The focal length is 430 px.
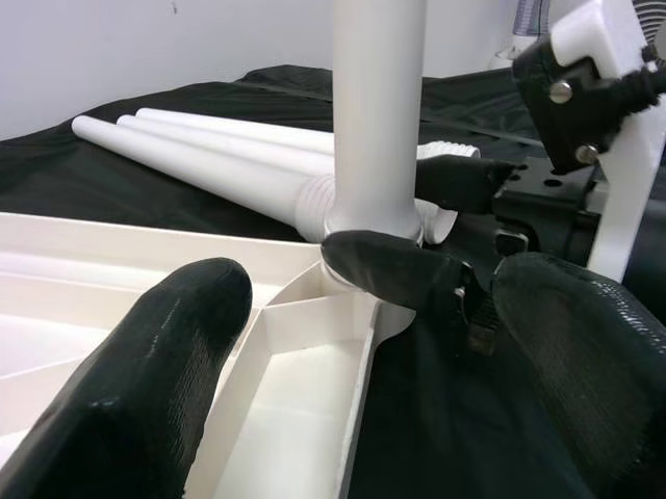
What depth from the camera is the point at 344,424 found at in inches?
6.57

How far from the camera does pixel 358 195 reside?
0.177 metres

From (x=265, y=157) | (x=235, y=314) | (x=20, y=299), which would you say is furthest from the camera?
(x=265, y=157)

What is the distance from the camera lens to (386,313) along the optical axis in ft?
0.641

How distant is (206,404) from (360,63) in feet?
0.423

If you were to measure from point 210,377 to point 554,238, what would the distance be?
0.129 metres

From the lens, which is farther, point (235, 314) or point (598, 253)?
point (598, 253)

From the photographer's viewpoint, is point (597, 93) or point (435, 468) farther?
point (435, 468)

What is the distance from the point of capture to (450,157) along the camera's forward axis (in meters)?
0.209

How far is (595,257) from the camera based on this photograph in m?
0.140

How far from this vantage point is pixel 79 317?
221 mm

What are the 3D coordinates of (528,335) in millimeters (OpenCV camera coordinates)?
(40, 18, 86)

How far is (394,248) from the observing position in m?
0.163

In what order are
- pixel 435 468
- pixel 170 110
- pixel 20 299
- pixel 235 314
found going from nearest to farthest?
pixel 235 314, pixel 435 468, pixel 20 299, pixel 170 110

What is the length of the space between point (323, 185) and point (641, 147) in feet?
0.554

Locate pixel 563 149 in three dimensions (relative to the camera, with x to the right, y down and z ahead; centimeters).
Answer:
(8.0, -3.5, 14.5)

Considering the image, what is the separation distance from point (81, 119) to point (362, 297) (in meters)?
0.427

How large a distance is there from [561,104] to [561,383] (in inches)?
3.65

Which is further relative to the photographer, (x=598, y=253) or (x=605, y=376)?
(x=598, y=253)

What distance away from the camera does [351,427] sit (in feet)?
0.494

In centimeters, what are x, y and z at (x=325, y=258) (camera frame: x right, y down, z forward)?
(-0.5, 0.5, 19.1)

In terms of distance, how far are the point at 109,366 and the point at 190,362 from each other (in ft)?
0.042

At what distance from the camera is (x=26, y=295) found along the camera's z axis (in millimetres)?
222
